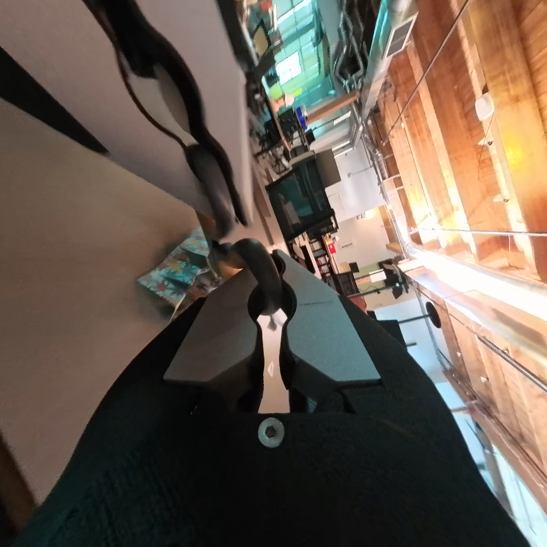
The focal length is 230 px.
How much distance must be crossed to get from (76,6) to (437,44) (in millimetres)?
5663

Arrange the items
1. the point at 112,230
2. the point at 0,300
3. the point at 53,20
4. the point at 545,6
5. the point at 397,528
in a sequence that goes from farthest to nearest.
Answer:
the point at 545,6 → the point at 112,230 → the point at 0,300 → the point at 53,20 → the point at 397,528

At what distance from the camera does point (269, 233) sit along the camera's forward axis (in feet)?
2.20

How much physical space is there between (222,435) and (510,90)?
13.922 feet

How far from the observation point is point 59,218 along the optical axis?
0.552 feet

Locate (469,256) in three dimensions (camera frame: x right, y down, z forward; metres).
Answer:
(4.233, -0.359, 4.946)

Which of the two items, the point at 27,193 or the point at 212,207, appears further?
the point at 27,193

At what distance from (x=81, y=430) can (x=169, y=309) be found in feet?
0.37

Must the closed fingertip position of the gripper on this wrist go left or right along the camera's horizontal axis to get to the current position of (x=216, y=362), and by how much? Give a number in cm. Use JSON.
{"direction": "left", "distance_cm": 1.7}

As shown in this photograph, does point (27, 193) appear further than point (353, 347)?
Yes

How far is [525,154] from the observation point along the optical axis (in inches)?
104.45

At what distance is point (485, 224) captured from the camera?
153.13 inches

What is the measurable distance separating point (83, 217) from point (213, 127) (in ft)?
0.53

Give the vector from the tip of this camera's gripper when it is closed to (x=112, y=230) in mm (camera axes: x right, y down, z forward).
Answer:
(-144, -25, 52)

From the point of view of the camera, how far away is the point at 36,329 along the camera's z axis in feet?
0.45

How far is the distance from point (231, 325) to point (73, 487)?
0.05 m

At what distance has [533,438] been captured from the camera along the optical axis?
4.67 meters

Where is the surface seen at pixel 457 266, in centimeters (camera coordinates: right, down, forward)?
(319.1, -11.6, 398.2)

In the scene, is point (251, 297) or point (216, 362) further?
point (251, 297)

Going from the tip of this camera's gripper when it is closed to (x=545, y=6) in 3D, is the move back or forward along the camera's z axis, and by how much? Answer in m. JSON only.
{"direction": "forward", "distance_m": 2.032}

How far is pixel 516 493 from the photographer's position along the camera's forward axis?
4686 millimetres

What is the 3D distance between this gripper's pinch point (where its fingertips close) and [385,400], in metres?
0.11

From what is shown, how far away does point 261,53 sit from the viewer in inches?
162.83

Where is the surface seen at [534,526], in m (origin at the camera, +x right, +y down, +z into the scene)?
(5.088, 4.921, 4.472)

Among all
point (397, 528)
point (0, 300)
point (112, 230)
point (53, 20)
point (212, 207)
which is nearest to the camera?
point (397, 528)

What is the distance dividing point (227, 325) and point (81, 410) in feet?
0.45

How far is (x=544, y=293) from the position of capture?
2311 mm
